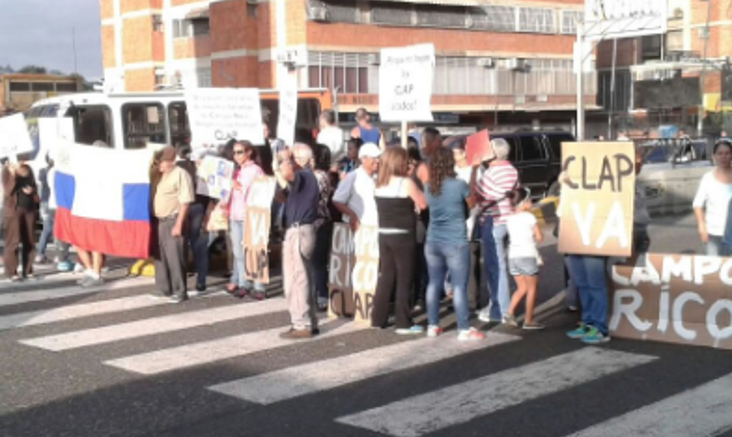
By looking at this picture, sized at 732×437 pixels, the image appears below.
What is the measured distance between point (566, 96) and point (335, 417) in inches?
2242

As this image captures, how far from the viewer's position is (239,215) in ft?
40.5

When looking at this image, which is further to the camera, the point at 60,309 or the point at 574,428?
the point at 60,309

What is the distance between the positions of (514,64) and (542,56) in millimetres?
3047

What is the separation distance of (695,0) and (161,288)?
7156 centimetres

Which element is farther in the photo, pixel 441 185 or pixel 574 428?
pixel 441 185

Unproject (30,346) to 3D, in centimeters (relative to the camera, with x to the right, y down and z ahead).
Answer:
(-315, 120, 941)

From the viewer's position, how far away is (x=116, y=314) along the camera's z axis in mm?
11102

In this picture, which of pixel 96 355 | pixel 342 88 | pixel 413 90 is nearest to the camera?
pixel 96 355

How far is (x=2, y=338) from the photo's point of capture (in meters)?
9.75

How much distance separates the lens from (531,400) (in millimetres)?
7577

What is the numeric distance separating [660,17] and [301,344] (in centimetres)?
945

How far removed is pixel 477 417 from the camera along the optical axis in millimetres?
7112

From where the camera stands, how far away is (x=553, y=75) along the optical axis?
61.2m

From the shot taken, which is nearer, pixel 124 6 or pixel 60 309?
pixel 60 309

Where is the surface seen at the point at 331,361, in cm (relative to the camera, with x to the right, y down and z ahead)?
(-30, 124, 886)

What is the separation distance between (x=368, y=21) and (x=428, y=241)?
4317 cm

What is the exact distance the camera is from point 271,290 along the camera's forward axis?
511 inches

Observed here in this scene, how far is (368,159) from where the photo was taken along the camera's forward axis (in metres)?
10.3

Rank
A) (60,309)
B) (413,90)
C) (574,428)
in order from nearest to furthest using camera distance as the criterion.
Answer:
(574,428), (60,309), (413,90)

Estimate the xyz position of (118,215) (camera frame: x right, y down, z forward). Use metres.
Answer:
(-3.27, -0.04, 13.32)

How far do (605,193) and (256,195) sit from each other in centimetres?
411

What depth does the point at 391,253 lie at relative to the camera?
32.2 feet
